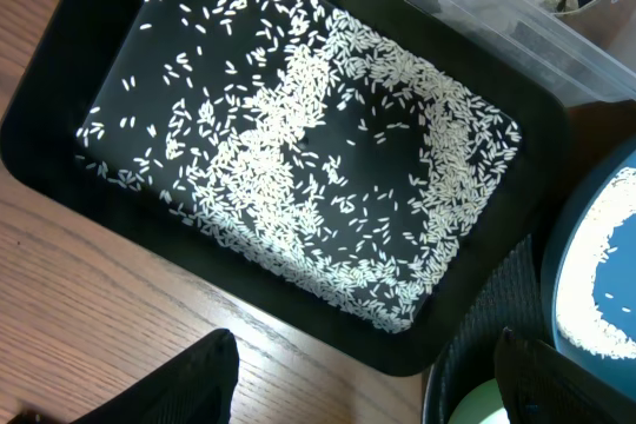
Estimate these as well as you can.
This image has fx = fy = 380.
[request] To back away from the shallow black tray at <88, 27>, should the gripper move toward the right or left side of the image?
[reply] Right
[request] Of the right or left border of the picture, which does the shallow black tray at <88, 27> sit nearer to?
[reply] Left
